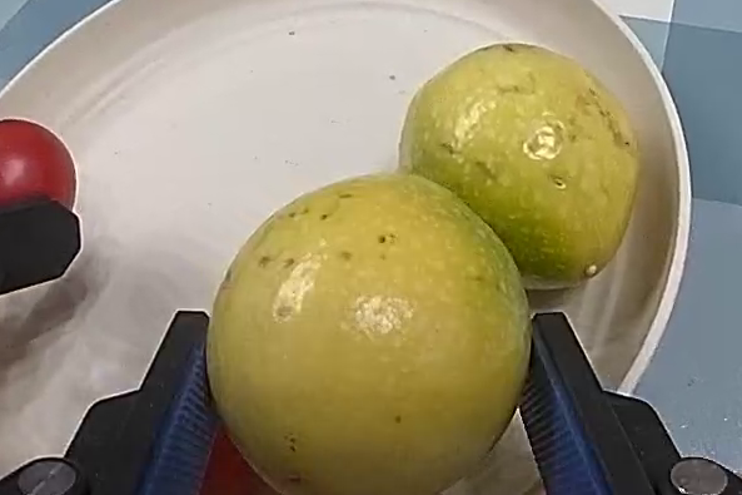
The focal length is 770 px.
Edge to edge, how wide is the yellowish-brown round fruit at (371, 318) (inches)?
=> 1.9
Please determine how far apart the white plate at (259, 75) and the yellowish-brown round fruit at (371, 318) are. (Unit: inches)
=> 7.4
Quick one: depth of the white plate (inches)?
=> 11.0
